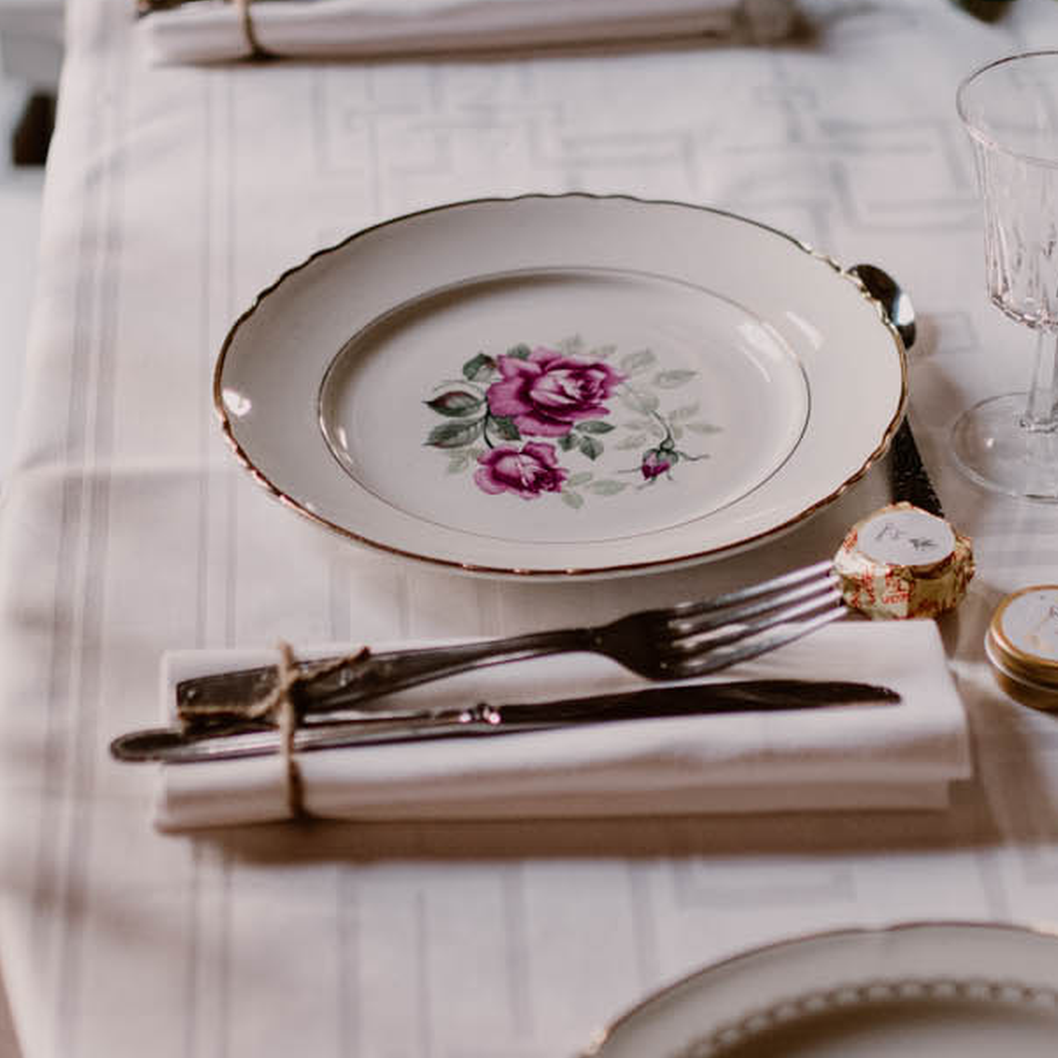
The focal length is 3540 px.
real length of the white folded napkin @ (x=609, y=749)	9 in
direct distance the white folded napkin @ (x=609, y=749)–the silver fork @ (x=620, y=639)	2 in
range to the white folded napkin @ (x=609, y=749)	40 in
